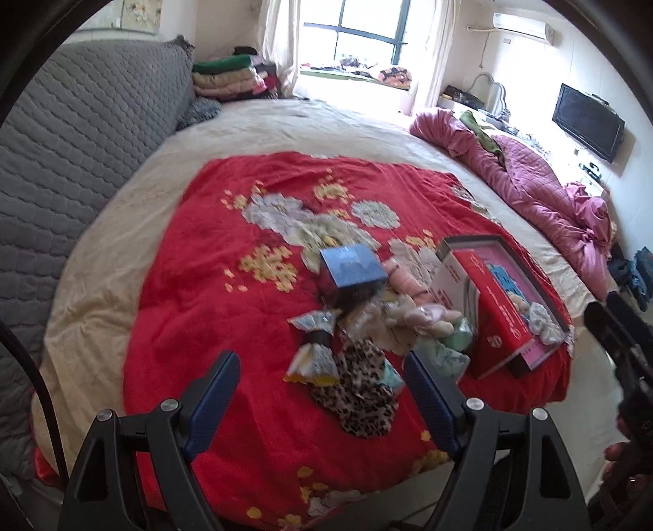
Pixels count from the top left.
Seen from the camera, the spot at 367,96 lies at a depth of 91.1 inches.
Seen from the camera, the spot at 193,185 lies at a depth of 19.7 inches.
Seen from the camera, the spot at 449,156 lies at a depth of 38.4 inches.
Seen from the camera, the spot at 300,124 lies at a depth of 38.4 inches.
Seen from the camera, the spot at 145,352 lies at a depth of 9.8 inches.
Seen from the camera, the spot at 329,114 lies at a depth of 47.2 inches.
